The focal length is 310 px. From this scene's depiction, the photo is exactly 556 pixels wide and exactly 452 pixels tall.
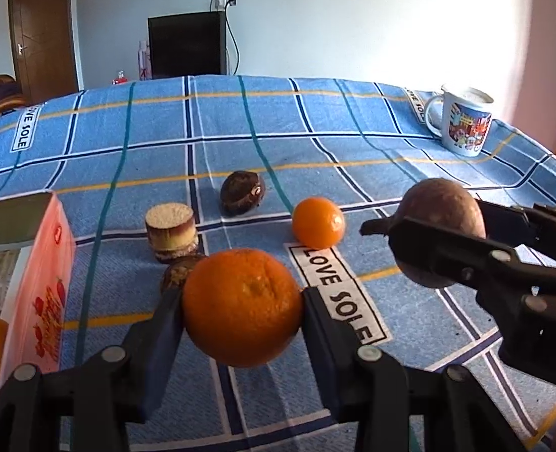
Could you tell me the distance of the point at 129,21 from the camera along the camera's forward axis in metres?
2.07

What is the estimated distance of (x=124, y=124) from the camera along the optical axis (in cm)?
33.6

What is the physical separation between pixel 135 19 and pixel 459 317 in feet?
9.49

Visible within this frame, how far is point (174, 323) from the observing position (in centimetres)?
9.6

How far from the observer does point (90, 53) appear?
2.82 m

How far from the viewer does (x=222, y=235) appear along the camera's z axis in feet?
0.73

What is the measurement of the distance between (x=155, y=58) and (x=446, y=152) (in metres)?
2.00

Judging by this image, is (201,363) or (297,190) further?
(297,190)

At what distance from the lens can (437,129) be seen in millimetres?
451

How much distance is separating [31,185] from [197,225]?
0.21 metres

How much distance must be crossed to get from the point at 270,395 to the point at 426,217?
0.344 ft

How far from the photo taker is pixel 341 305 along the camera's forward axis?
0.18 metres

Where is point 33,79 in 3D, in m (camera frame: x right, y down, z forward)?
(-3.085, -1.901, 2.704)

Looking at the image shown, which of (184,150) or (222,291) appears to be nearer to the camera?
(222,291)

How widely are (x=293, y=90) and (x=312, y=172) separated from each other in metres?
0.17

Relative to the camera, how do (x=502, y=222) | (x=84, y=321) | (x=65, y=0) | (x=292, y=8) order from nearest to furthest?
(x=502, y=222) < (x=84, y=321) < (x=292, y=8) < (x=65, y=0)

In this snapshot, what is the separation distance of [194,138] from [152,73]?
76.89 inches

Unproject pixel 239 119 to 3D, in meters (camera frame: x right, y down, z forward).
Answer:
(-0.047, -0.136, 0.376)

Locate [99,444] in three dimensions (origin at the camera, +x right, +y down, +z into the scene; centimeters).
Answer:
(-3.3, 4.4, 4.2)

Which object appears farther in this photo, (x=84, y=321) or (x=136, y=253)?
(x=136, y=253)

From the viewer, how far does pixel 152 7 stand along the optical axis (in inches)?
71.26

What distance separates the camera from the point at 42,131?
0.30 metres

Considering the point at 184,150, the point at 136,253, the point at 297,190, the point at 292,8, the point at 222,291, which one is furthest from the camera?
the point at 292,8
